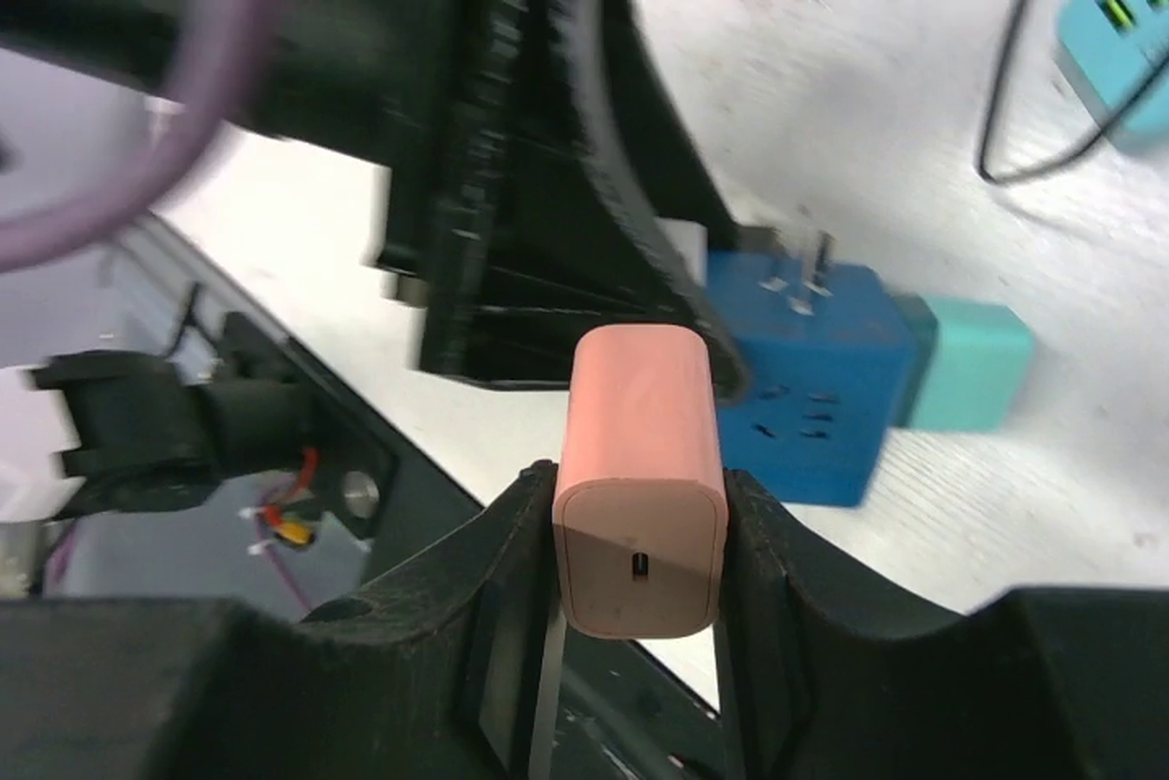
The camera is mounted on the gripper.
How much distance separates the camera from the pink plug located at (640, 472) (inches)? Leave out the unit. 4
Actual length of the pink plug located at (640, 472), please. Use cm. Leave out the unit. 6
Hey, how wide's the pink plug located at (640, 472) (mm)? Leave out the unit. 25
